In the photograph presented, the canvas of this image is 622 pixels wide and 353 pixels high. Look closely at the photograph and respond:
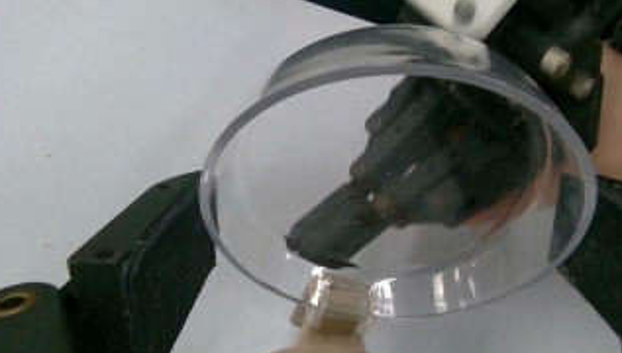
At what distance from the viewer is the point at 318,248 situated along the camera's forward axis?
0.382ft

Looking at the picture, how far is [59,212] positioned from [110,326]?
0.194m

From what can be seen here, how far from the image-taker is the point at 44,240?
224mm

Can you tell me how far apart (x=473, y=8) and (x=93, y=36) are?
11.61 inches

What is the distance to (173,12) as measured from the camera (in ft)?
1.143

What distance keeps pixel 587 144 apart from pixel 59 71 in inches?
12.17

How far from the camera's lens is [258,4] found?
37.3cm

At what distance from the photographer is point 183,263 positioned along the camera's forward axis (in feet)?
0.278

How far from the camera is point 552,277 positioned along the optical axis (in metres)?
0.254

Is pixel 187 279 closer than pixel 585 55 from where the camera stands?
Yes

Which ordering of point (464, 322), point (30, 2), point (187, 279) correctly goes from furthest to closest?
point (30, 2) > point (464, 322) > point (187, 279)

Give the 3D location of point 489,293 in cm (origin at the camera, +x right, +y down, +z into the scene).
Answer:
(3.9, 2.5, 8.9)

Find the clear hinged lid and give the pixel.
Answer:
(397, 163)

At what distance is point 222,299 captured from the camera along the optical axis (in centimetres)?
21.9

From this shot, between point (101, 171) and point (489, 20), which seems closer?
point (489, 20)

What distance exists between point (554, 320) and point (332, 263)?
7.51 inches

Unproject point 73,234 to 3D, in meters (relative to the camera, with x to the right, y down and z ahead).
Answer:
(-0.123, 0.030, 0.228)

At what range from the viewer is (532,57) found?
117 mm
